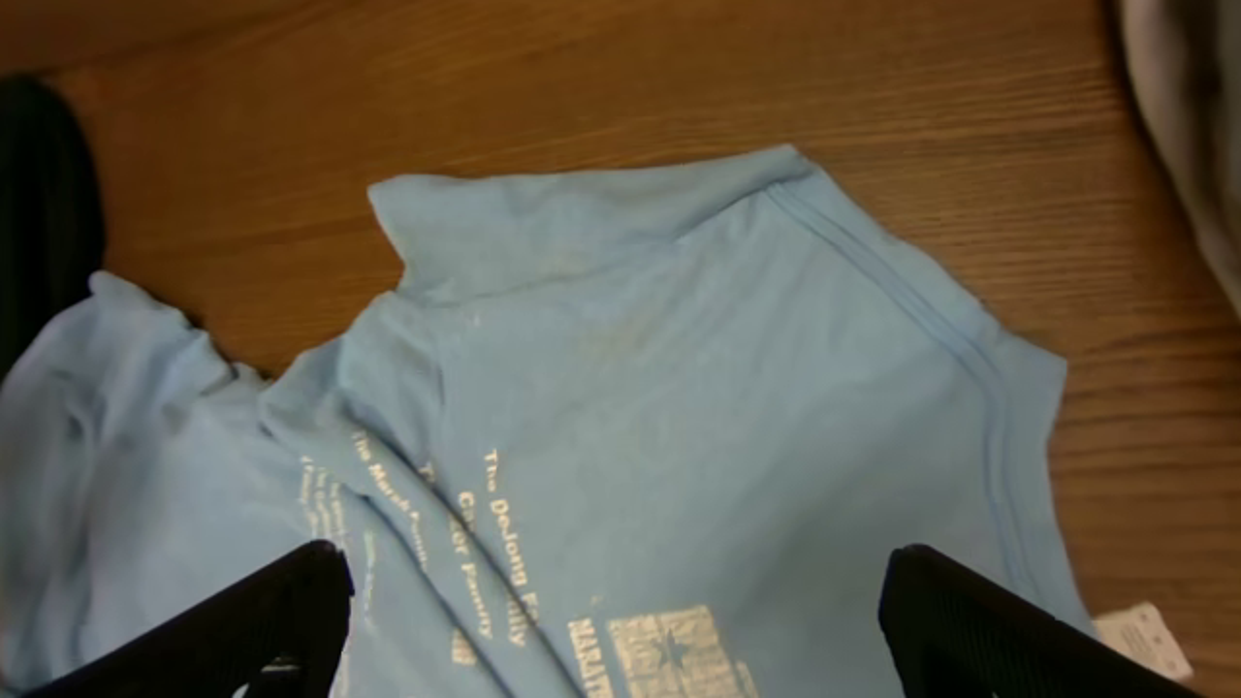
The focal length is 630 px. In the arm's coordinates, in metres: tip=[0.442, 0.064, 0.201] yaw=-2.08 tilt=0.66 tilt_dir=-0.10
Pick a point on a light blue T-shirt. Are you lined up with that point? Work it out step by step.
Light blue T-shirt: pixel (673, 396)
Spot straight below the gripper: (747, 496)
Gap right in the picture ≈ -0.034 m
Gap up in the picture ≈ 0.046 m
Picture right, in the arm's axes = (cos(yaw), sin(yaw)) = (cos(-2.08), sin(-2.08)) = (-0.487, -0.873)
Picture up, in the arm's axes = (-sin(yaw), cos(yaw)) = (0.873, -0.487)
Move = gap right · picture right + gap up · picture up = -0.034 · (-0.487, -0.873) + 0.046 · (0.873, -0.487) = (0.057, 0.007) m
Goal = tip + move = (0.442, 0.064) + (0.057, 0.007) = (0.499, 0.071) m
Distance to move = √(0.057² + 0.007²) = 0.057 m
Lined up (within 0.02 m)? 0.057 ≥ 0.02, so no
